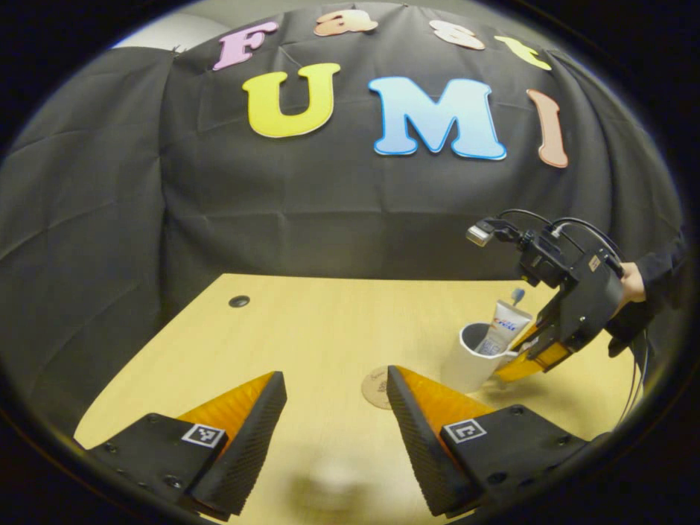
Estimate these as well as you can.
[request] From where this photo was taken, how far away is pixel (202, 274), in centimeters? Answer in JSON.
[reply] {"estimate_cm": 79.5}
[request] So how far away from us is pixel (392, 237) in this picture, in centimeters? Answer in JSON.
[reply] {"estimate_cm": 71.1}
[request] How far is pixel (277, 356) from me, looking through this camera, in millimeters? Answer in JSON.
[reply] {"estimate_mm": 402}
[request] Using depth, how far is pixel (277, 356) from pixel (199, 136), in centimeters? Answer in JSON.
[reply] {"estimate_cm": 84.5}
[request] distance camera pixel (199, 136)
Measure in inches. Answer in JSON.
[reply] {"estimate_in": 24.0}
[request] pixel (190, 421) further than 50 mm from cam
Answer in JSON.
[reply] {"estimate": true}
